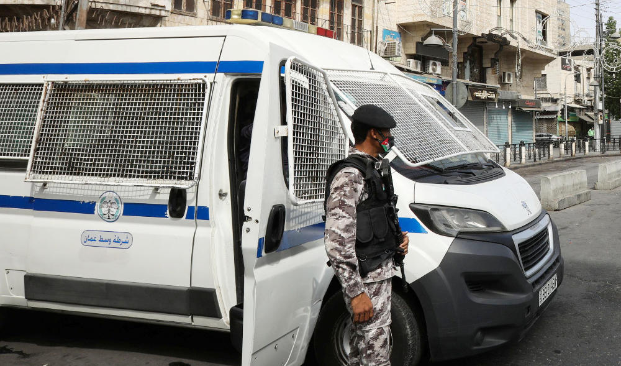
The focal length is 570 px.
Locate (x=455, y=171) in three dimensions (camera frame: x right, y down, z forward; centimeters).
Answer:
(101, -8, 397)

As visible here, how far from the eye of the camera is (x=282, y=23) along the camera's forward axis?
4.49 metres

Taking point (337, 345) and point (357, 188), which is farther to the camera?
point (337, 345)

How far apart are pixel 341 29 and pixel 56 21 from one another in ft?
38.5

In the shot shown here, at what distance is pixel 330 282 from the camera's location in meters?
3.51

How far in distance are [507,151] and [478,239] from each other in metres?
24.9

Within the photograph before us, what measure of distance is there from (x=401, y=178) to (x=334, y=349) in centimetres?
113

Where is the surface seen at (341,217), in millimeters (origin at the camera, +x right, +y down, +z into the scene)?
(144, 160, 2668)

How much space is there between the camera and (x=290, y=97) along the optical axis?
3.06 metres

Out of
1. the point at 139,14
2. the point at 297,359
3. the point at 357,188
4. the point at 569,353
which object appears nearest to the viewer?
the point at 357,188

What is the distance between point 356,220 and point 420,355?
3.98ft

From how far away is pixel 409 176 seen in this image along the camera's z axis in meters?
3.60

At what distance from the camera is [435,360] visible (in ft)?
11.1

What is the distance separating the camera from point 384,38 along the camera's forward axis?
83.3 feet

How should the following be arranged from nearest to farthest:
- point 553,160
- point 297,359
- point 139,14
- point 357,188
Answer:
point 357,188
point 297,359
point 139,14
point 553,160

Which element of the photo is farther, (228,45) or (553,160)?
(553,160)

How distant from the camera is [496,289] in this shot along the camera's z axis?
344cm

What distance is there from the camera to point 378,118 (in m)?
2.78

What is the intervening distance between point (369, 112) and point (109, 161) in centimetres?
186

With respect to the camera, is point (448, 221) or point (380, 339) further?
point (448, 221)

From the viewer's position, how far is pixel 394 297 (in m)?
3.40

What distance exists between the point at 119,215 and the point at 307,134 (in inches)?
53.8

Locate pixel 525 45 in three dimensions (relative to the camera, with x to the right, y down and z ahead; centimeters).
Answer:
(1294, -829, 3419)
